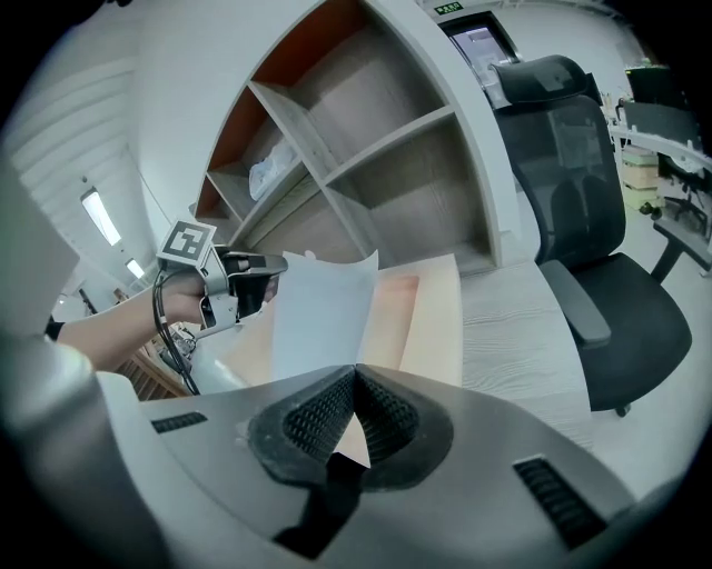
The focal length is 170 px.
Which is nearer in depth, the point at column 354, row 149 or the point at column 484, row 388?
Options: the point at column 354, row 149 | the point at column 484, row 388
the point at column 484, row 388

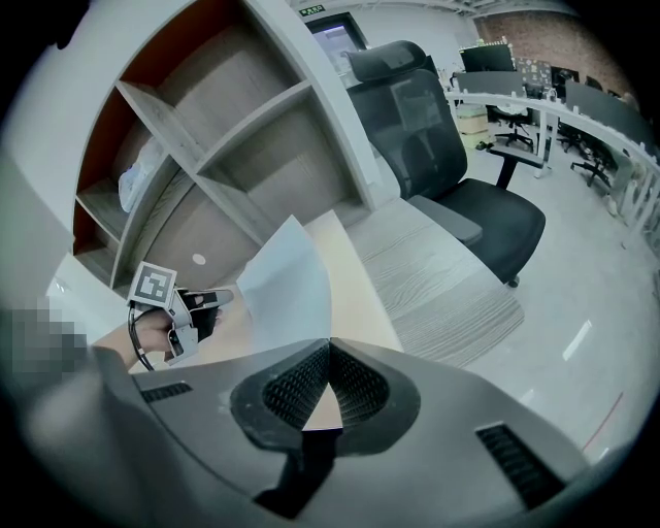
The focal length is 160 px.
Which is nearer in depth, the point at column 220, row 231 or the point at column 245, row 142?
Options: the point at column 220, row 231 | the point at column 245, row 142
the point at column 245, row 142

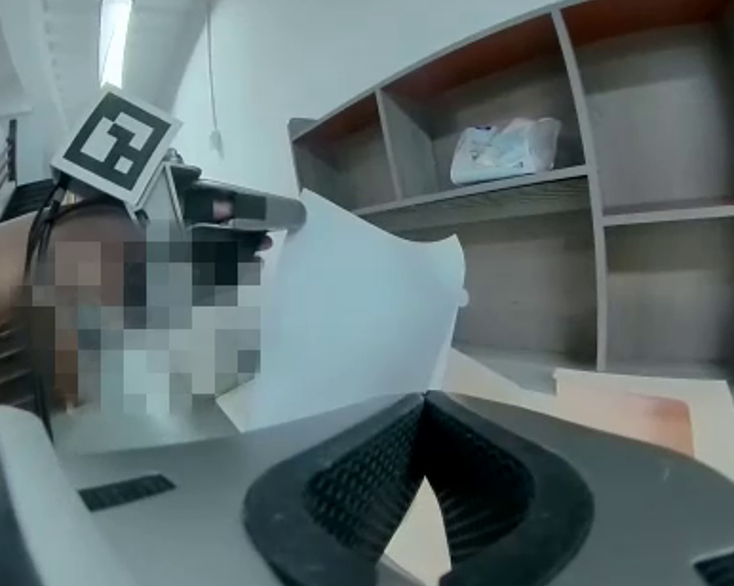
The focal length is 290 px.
Which is nearer in depth, the point at column 622, row 227 or the point at column 444, row 225?
Options: the point at column 444, row 225 | the point at column 622, row 227
the point at column 622, row 227

